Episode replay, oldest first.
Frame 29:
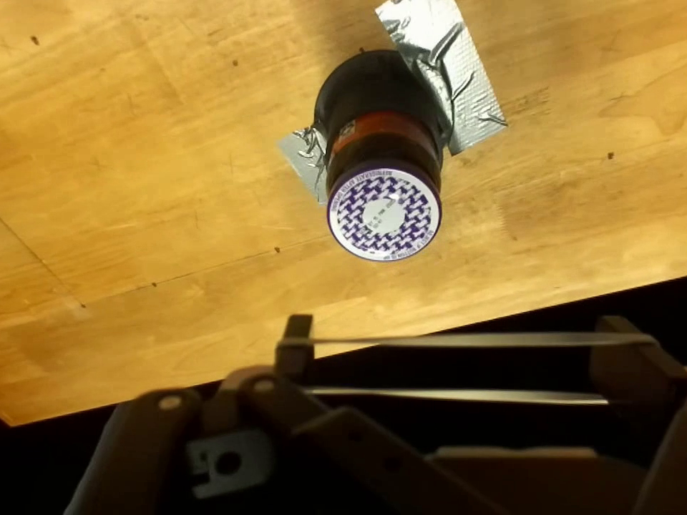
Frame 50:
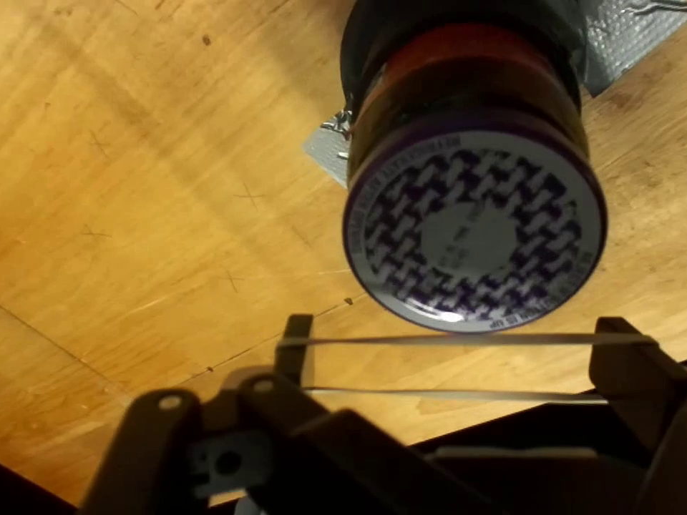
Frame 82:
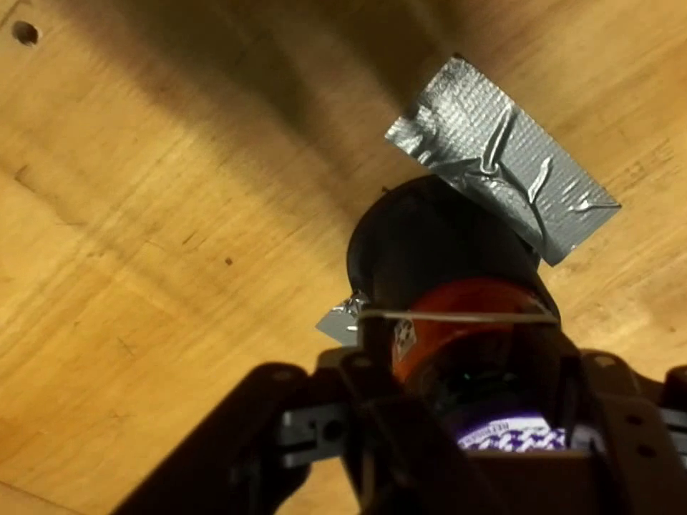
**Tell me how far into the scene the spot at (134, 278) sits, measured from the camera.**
~293 millimetres

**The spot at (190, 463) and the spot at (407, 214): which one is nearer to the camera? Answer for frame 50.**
the spot at (190, 463)

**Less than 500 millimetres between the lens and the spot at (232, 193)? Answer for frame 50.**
yes

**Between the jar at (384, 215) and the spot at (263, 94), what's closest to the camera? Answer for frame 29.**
the jar at (384, 215)

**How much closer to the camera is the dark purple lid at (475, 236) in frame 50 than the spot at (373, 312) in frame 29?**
404 millimetres

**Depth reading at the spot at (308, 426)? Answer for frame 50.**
~94 millimetres

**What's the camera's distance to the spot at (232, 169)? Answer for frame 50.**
~294 millimetres

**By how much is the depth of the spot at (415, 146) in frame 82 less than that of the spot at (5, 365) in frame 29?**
375 millimetres

